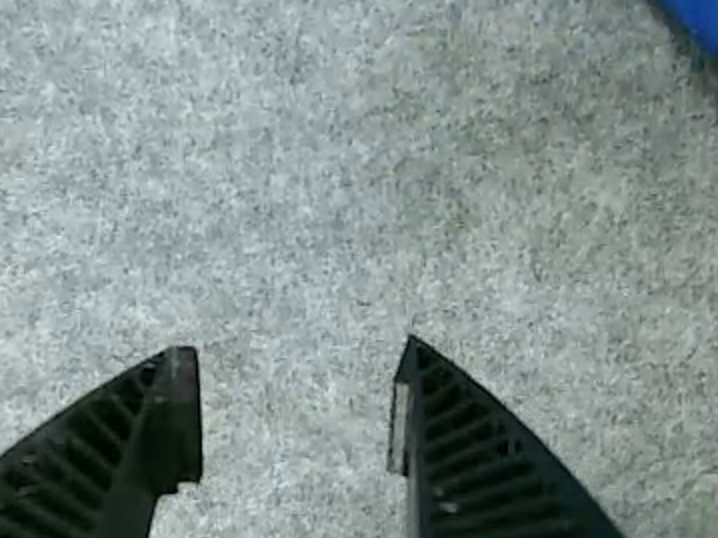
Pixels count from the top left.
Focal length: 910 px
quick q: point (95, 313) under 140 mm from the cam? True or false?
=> false
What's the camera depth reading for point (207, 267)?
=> 202 mm
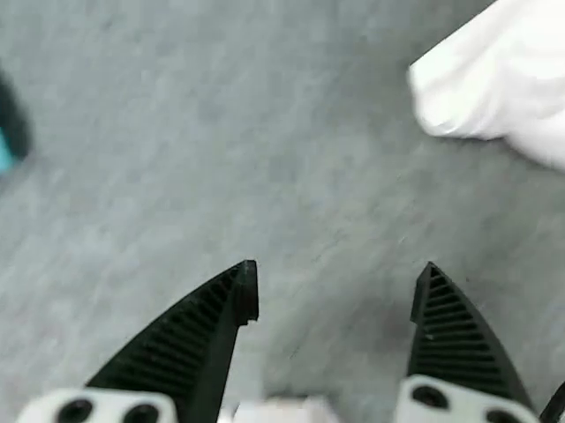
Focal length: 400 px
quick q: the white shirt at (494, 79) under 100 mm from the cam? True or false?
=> false
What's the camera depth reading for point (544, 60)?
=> 181 mm
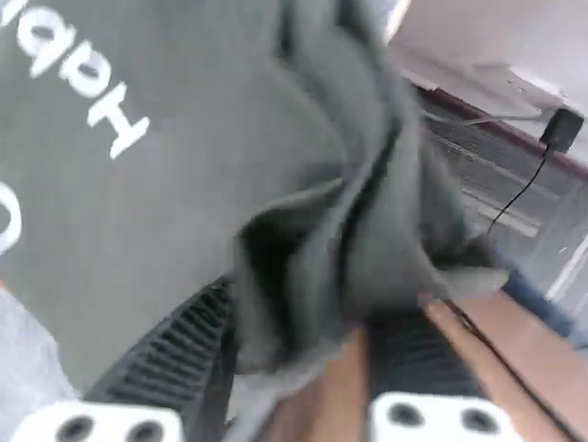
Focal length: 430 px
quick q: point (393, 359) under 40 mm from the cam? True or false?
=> false
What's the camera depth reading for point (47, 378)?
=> 213 mm
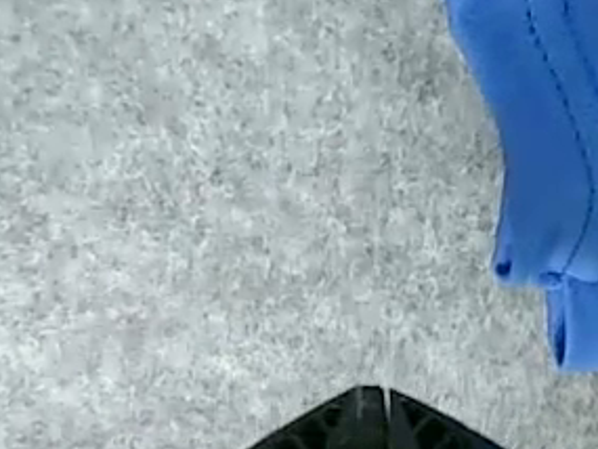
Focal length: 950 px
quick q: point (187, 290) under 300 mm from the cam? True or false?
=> true
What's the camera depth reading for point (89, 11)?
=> 164 mm
